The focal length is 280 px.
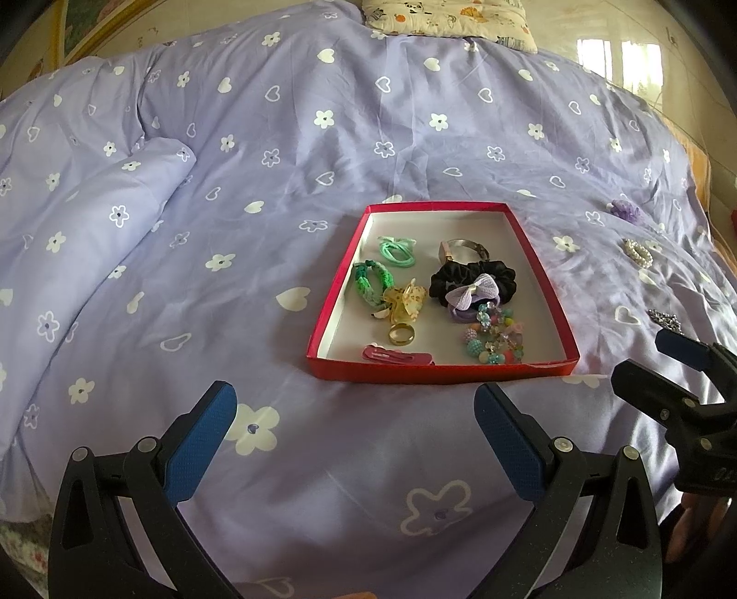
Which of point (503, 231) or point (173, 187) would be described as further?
point (173, 187)

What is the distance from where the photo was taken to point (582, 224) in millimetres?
336

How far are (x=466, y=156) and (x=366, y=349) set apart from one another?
48.6 cm

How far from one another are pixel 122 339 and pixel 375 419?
1.003 feet

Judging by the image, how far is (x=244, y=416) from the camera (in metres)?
0.188

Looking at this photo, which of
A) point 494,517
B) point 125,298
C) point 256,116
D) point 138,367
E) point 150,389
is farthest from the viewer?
point 256,116

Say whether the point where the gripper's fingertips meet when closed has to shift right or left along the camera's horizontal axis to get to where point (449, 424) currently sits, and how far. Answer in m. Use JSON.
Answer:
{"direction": "right", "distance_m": 0.056}

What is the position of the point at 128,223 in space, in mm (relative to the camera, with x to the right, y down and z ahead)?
(-423, -150, 391)

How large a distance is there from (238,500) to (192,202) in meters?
0.572

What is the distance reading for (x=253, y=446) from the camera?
169 millimetres

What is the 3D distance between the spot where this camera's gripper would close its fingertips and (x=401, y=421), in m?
0.055

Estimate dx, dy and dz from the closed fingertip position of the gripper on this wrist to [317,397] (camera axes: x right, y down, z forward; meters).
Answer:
(-0.028, 0.035, 0.072)

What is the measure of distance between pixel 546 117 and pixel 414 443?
710mm

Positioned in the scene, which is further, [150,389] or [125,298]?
[125,298]

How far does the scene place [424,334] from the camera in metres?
0.241

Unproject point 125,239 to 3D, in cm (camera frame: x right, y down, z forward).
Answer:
(-42.5, -11.8, 39.0)

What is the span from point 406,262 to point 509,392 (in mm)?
196

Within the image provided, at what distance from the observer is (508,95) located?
0.449 metres

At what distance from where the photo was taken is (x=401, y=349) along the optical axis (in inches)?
9.25

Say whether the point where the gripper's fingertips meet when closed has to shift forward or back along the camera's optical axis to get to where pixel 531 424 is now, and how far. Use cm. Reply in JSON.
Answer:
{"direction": "back", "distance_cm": 5.8}

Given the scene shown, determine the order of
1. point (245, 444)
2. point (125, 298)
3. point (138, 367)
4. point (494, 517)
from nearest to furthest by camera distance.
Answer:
1. point (494, 517)
2. point (245, 444)
3. point (138, 367)
4. point (125, 298)

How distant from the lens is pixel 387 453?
0.147m

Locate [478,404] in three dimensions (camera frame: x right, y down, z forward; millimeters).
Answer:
(50, 41, 103)

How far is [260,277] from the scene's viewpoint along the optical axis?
0.325 meters

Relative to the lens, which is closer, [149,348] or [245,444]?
[245,444]

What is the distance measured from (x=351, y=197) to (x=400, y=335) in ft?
0.995

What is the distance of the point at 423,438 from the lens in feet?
0.488
